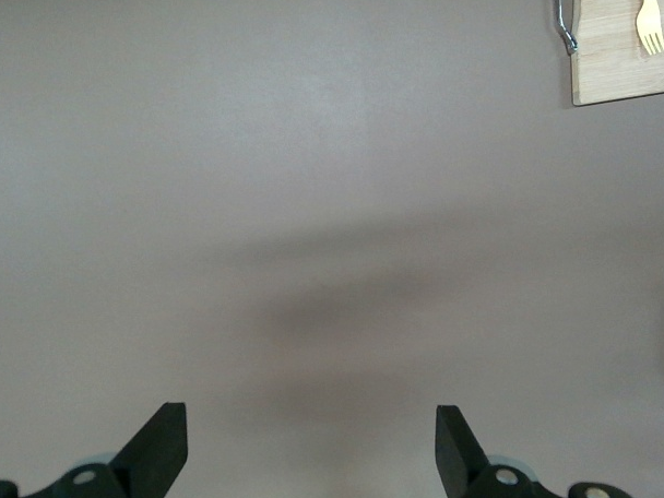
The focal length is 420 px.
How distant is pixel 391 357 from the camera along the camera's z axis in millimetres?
583

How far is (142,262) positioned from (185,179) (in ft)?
0.407

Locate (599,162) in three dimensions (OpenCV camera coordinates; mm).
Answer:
(335, -109, 522)

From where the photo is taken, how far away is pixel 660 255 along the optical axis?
550 mm

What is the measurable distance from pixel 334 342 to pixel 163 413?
446mm

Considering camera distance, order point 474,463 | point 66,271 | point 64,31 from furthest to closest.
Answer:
point 66,271, point 64,31, point 474,463

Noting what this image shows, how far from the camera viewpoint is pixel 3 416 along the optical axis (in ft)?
1.977

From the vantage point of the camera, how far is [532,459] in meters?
0.620

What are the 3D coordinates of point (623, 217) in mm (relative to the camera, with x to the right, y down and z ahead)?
(378, -40, 538)

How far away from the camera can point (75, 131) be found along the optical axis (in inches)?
20.24

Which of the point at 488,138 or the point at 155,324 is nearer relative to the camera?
the point at 488,138

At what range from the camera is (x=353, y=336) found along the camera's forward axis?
0.575m

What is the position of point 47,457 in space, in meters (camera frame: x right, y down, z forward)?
(-0.416, 0.304, 0.617)

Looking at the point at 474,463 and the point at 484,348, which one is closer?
the point at 474,463

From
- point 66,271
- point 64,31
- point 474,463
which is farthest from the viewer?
point 66,271

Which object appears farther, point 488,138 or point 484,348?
point 484,348

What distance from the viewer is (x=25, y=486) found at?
628 millimetres

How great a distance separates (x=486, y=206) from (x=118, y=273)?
48.4 cm

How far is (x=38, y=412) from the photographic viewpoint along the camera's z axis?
1.972ft

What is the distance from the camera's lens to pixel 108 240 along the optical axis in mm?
545

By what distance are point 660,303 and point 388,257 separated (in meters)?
0.382

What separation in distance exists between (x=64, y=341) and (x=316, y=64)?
49.2 cm

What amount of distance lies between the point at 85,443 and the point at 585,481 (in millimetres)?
750
